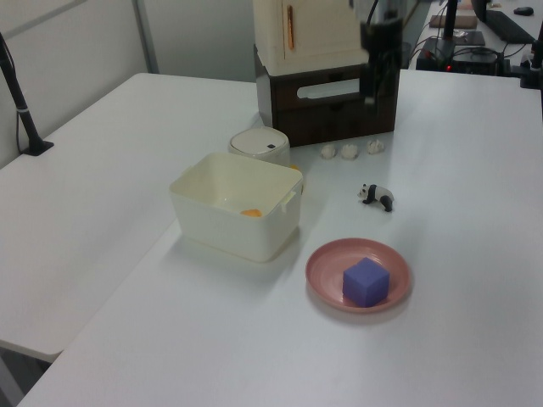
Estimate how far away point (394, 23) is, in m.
0.908
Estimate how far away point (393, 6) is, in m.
0.866
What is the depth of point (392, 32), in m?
0.899
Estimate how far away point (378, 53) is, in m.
0.919
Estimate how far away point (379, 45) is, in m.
0.910
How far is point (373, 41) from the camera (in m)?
0.910
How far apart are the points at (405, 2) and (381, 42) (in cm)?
7.4
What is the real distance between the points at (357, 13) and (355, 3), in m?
0.016
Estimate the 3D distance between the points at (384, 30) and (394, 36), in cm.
2.1
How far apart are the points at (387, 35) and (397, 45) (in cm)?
3.1
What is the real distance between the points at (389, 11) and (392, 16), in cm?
1.0
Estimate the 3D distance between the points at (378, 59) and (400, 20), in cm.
7.6
